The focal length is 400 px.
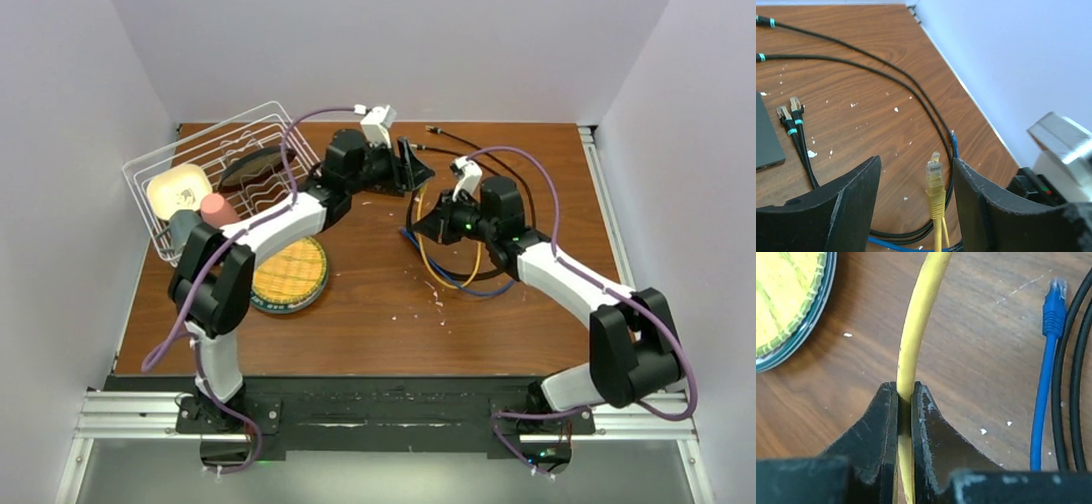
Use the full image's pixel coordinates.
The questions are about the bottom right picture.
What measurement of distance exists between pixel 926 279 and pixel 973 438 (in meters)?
0.205

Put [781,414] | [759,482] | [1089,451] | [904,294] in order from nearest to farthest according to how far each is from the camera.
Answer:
[759,482], [1089,451], [904,294], [781,414]

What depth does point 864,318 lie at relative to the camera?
0.355 meters

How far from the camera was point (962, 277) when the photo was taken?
0.311 meters

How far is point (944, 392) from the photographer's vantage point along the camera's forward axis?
0.308 meters

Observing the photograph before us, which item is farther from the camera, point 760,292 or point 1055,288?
point 760,292

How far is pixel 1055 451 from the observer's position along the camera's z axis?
0.839 ft

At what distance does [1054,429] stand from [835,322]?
8.55 inches

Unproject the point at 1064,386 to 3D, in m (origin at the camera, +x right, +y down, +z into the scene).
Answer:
(0.092, 0.005, 0.266)

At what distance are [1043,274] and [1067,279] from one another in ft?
0.056

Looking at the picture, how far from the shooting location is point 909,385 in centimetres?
12.8

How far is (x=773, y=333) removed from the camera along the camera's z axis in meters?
0.366

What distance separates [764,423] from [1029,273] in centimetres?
29.0

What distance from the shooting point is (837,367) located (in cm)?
36.3

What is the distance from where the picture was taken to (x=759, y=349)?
1.208 ft

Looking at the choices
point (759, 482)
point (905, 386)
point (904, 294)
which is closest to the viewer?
point (759, 482)

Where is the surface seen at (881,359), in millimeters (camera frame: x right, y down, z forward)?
(-37, -16, 341)

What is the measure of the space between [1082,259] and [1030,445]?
0.427 ft

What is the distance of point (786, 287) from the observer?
37.5 centimetres

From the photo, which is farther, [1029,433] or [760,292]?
[760,292]

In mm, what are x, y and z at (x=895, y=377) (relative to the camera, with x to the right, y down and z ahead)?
(-24, -1, 332)

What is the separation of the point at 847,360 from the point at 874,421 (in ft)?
0.858

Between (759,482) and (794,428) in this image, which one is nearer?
(759,482)
